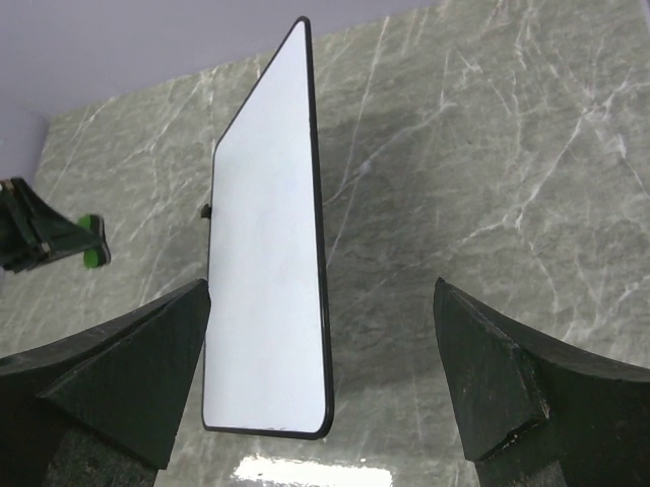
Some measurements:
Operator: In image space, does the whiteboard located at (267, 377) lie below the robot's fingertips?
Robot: Yes.
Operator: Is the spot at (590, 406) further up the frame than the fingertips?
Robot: No.
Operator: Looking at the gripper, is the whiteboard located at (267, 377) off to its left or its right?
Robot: Left.
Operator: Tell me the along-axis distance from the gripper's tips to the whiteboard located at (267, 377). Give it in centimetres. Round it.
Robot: 6 centimetres.
